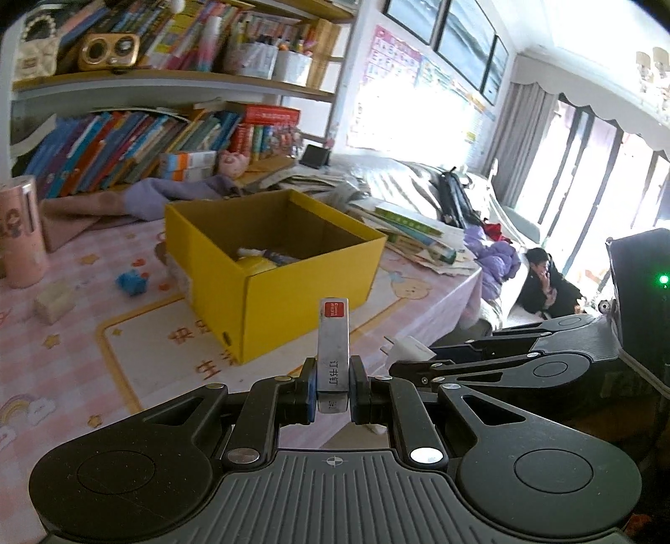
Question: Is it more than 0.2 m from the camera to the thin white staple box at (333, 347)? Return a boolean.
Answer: False

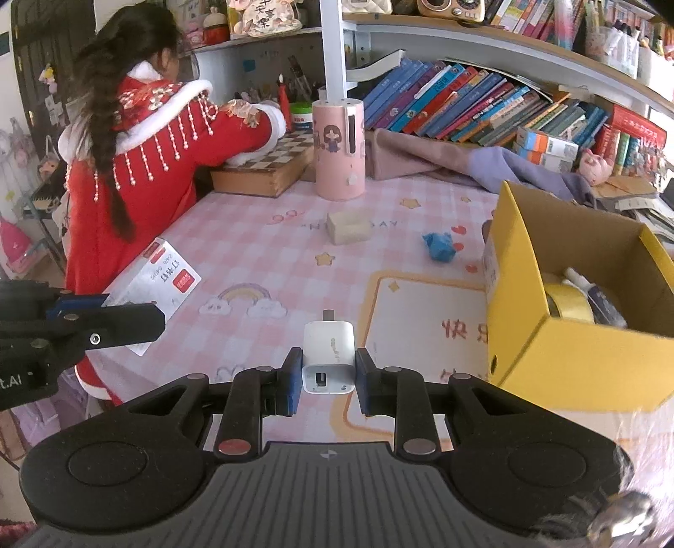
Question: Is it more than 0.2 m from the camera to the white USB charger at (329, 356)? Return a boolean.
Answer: False

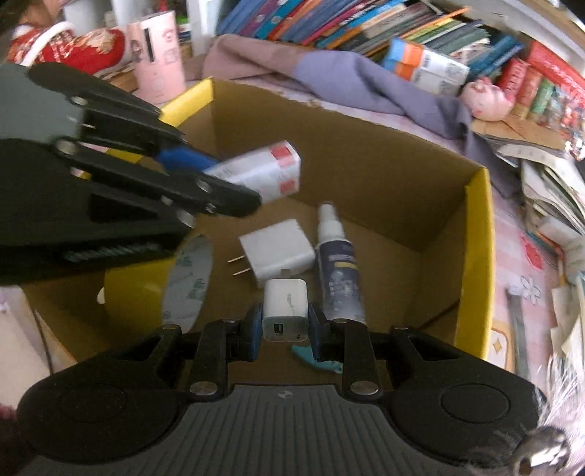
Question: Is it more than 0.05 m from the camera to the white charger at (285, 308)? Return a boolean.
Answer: True

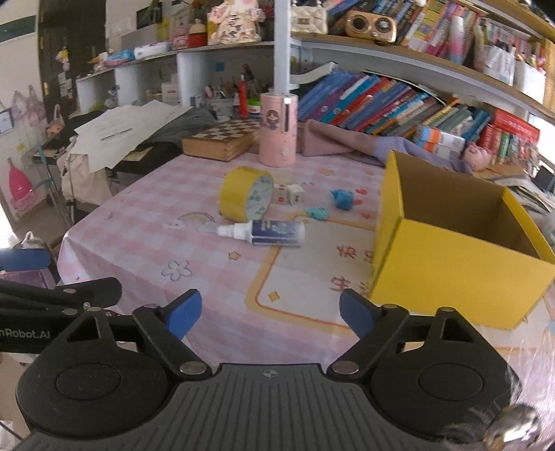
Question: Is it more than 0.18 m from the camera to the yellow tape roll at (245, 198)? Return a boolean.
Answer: True

